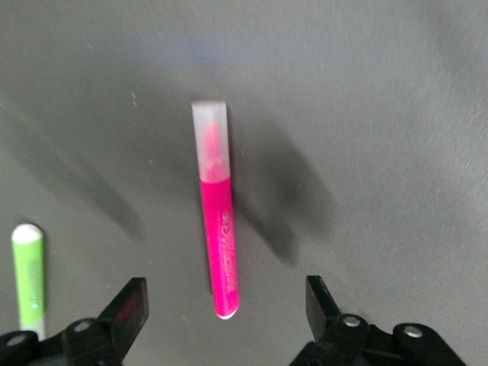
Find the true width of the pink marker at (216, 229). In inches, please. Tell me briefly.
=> The pink marker at (216, 229) has a width of 0.7 inches.
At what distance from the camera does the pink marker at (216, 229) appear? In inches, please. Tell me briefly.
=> The pink marker at (216, 229) sits 6.3 inches from the camera.
